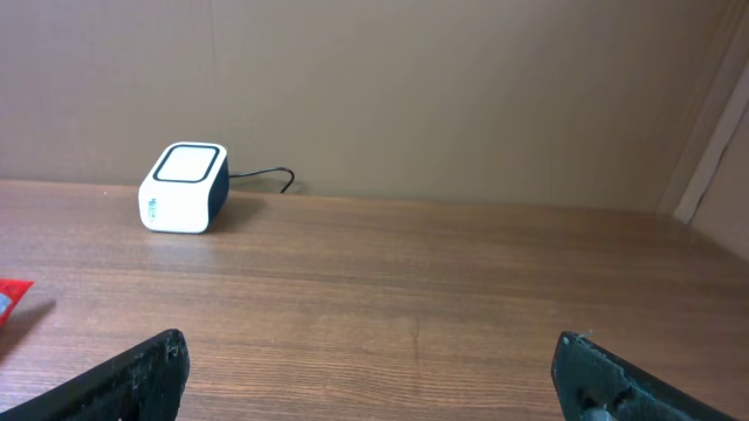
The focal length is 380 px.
### Please report the left/right offset of the red packet from the gripper. Measure in centimeters.
Left by 32.1 cm.

### how much further forward from the gripper tips to the red packet
Measure in centimeters.
20.6 cm.

